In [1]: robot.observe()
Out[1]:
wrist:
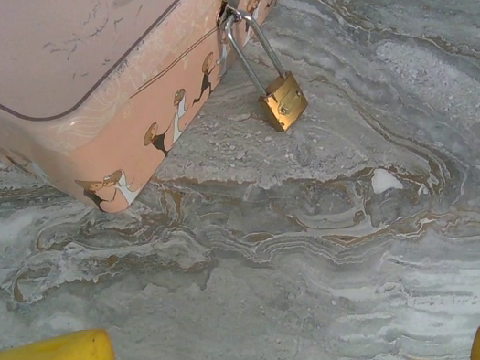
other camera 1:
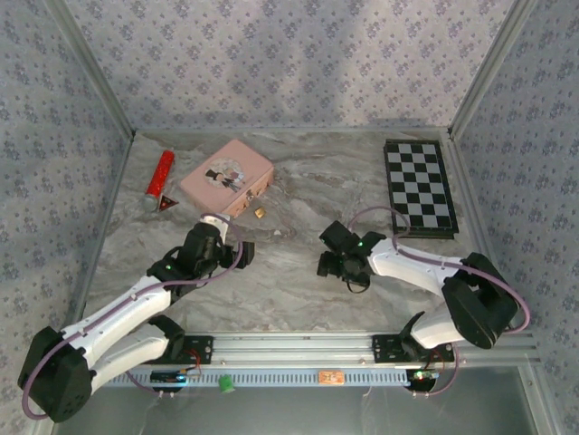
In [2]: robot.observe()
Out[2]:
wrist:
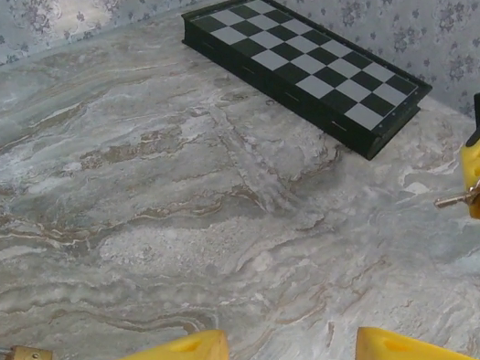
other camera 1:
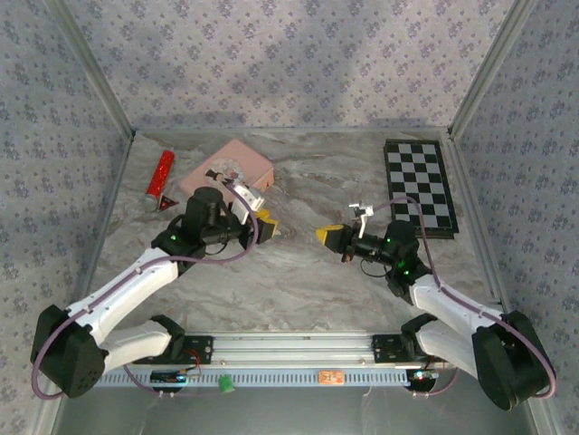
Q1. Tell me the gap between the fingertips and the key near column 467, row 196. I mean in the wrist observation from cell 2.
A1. 0.108 meters.

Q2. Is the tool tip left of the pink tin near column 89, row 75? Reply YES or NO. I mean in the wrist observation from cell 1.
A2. NO.

